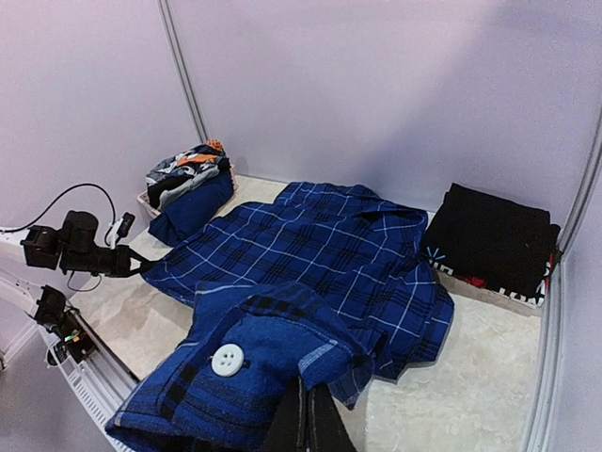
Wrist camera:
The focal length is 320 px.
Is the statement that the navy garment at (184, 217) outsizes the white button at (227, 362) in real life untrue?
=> No
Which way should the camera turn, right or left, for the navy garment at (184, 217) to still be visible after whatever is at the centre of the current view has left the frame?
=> Left
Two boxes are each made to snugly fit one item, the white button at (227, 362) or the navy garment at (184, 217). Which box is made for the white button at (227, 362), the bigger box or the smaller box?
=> The smaller box
